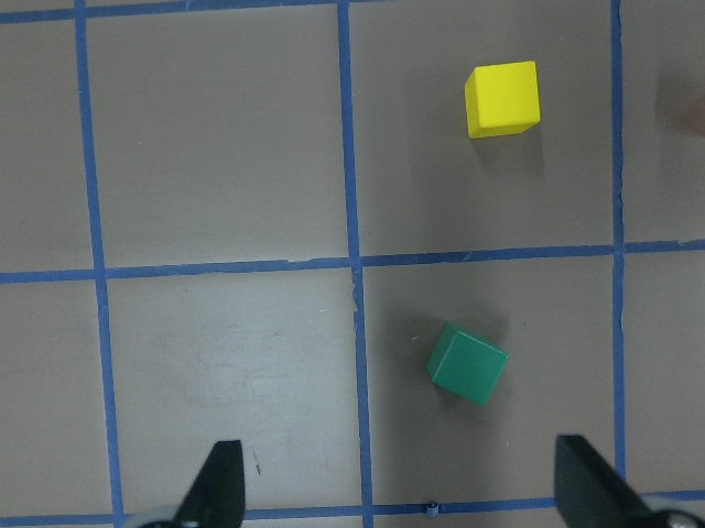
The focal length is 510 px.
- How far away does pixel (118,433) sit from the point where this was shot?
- 48.8 cm
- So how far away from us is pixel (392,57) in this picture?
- 46.3 cm
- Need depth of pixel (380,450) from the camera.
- 48.5 cm
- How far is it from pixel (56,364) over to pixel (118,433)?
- 8.8 cm
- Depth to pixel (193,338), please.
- 48.1 cm
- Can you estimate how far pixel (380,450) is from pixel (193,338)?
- 20.6 cm
